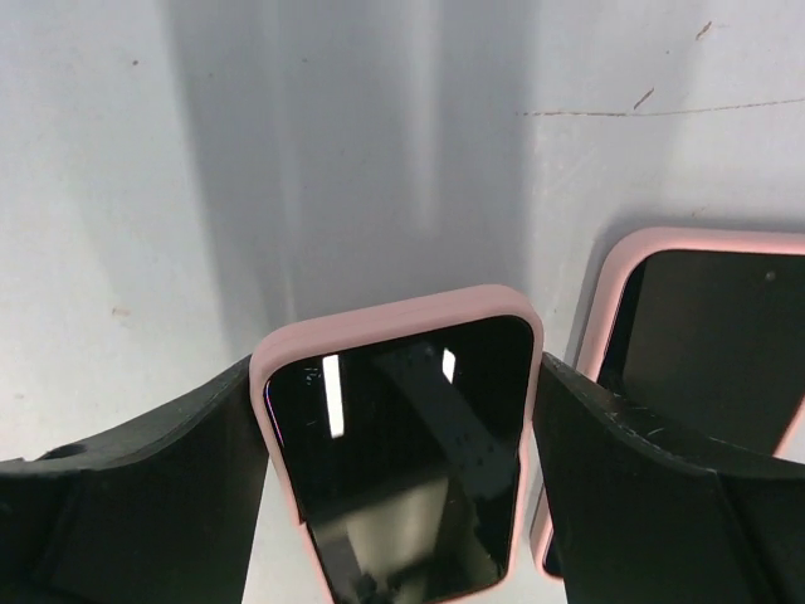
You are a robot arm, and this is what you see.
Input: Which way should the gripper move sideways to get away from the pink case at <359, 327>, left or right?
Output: Right
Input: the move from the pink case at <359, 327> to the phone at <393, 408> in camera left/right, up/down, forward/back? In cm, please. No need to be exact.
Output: Right: 1 cm, down: 2 cm and forward: 1 cm
